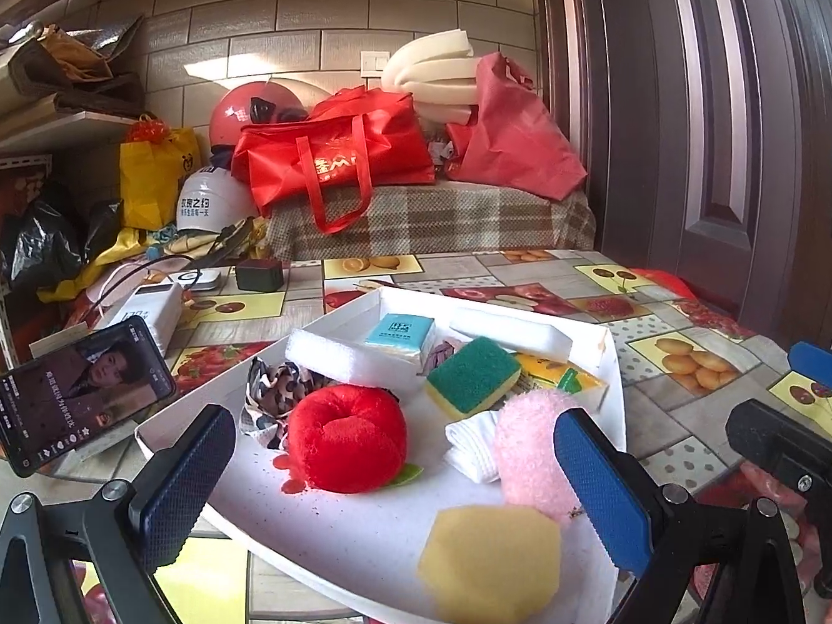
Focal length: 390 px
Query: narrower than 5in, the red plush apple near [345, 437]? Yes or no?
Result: Yes
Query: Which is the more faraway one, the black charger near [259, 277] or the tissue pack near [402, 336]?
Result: Looks like the black charger.
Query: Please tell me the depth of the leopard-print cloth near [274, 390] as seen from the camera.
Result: About 22.2cm.
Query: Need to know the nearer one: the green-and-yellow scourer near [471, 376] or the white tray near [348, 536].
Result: the white tray
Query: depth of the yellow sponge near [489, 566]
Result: Estimated at 12.7cm.
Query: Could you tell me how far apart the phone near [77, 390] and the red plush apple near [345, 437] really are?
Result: Somewhere around 21.0cm.
